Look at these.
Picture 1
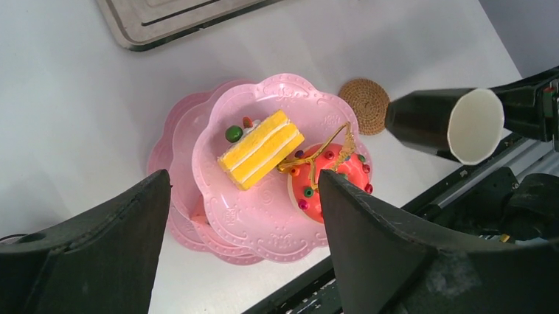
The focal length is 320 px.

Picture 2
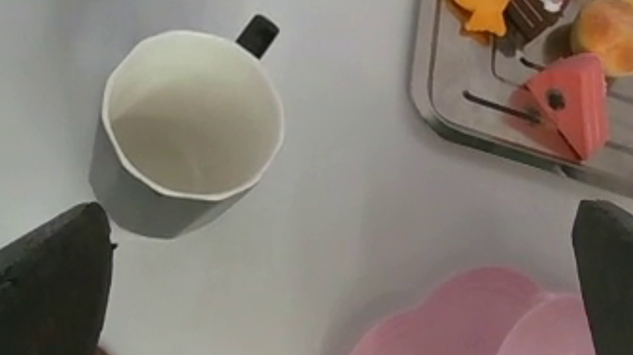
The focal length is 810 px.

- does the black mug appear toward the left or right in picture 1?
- Right
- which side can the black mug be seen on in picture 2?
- Left
